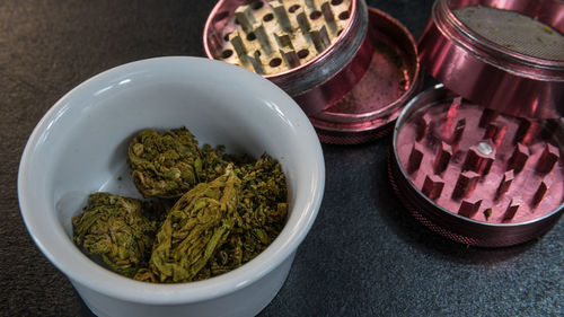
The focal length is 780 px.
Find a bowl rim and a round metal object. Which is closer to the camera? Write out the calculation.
Bowl rim: pixel (179, 289), depth ≈ 17.9 cm
Round metal object: pixel (375, 87), depth ≈ 27.9 cm
Comparison: 17.9 < 27.9
Closer to the camera: bowl rim
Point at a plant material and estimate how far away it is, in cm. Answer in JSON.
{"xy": [195, 229], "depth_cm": 19.7}
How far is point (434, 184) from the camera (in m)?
0.23
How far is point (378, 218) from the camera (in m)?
0.25
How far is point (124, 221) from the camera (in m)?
0.21
